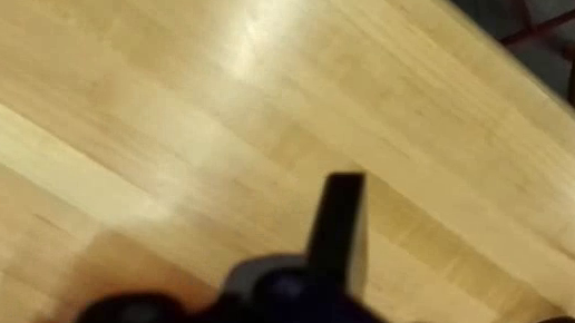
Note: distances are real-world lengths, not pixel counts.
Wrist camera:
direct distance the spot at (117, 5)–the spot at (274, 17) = 7.4 cm
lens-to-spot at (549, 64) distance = 141.7 cm
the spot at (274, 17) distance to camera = 41.8 cm
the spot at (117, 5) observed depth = 41.1 cm
